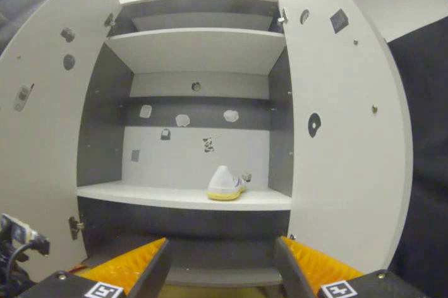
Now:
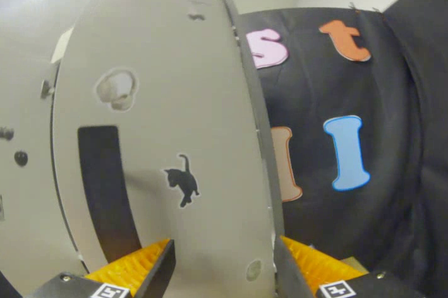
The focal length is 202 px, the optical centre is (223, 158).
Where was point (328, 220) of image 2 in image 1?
hidden
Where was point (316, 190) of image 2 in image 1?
hidden
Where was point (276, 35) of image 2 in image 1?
hidden
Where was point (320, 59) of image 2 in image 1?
hidden
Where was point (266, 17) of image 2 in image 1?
hidden
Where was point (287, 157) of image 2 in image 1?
hidden
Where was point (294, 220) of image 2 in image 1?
hidden
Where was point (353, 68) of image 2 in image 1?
hidden
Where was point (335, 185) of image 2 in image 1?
hidden
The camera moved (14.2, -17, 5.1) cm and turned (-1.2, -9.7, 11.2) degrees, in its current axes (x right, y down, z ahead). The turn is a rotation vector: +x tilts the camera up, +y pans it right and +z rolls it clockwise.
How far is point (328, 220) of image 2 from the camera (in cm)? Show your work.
Same point in image 1: hidden, so can't triangulate
Depth by eye ≈ 75.2 cm
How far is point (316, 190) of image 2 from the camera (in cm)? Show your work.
Same point in image 1: hidden, so can't triangulate
Depth by eye ≈ 76.0 cm
